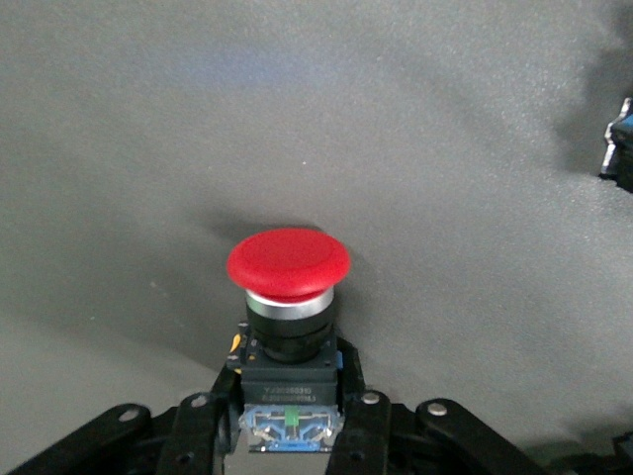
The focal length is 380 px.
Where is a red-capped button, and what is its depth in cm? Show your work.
Pixel: (289, 264)
Opposite edges: (226, 265), (349, 265)
Size in the image = 349 − 226 = 123 px
True size ≈ 4.0 cm
Distance from the camera = focal length × true size ÷ size in the image = 380 × 4.0 ÷ 123 = 12.4 cm
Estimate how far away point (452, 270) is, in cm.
14.0
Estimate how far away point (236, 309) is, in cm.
15.4
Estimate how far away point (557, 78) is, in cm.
11.4
